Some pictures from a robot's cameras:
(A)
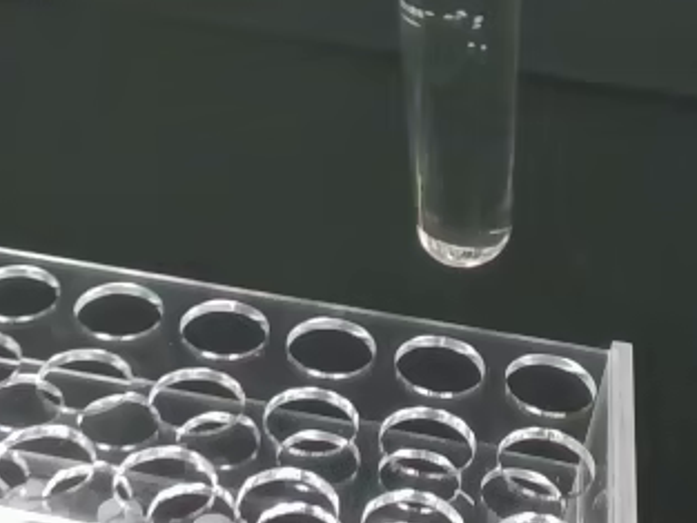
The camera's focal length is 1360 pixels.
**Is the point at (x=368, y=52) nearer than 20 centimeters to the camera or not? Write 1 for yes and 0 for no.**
0

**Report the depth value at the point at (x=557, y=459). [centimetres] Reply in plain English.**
The camera is 28.2 centimeters from the point at (x=557, y=459).

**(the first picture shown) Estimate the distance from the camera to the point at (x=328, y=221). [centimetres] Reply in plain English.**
The point at (x=328, y=221) sits about 45.9 centimeters away.

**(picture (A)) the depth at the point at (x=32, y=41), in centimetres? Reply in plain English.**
I'd estimate 54.1 centimeters.

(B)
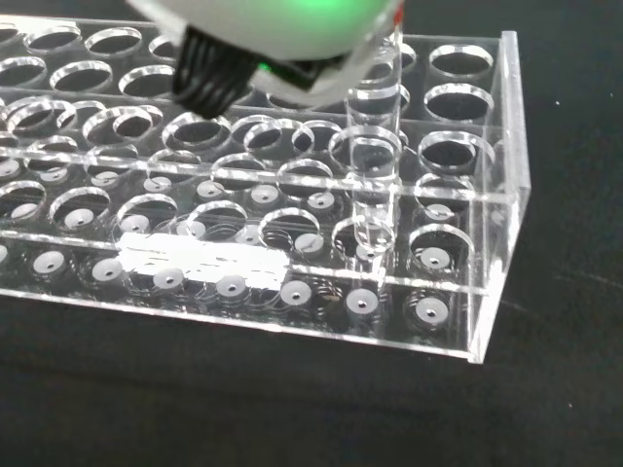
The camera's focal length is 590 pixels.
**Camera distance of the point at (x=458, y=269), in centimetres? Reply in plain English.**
Maybe 21.6 centimeters.

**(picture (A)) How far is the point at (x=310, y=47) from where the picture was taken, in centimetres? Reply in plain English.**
About 56.0 centimeters.

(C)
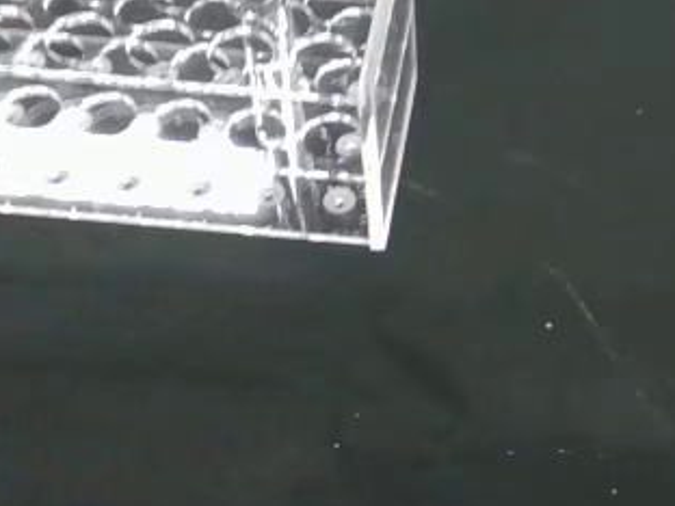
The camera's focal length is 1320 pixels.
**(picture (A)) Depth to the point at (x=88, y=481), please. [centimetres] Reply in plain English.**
28.7 centimeters or so.

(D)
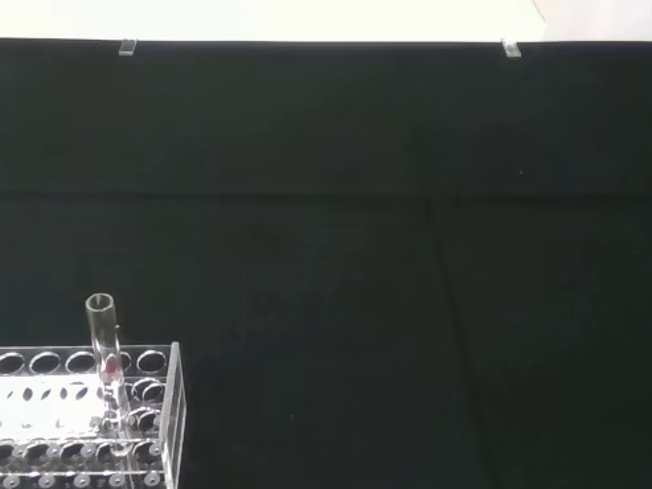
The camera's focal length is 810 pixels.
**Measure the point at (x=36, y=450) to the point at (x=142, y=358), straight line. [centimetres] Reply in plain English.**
Roughly 9.3 centimeters in a straight line.

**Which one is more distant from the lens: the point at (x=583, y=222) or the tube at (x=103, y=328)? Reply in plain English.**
That's the point at (x=583, y=222).

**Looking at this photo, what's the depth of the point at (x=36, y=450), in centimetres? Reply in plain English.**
54.6 centimeters from the camera.

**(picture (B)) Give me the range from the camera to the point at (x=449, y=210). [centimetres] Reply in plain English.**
That's 23.9 centimeters.

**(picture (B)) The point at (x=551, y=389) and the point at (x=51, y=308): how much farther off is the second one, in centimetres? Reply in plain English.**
Depth difference is 2.9 centimeters.

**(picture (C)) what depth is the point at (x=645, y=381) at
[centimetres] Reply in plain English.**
Approximately 39.1 centimeters.

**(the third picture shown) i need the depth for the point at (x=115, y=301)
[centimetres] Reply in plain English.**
Maybe 42.3 centimeters.

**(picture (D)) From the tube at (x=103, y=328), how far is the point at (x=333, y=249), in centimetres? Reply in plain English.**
~30.2 centimeters

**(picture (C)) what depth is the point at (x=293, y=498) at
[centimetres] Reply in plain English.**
About 37.7 centimeters.

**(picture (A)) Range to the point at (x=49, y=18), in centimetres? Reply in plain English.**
I'd say 55.9 centimeters.

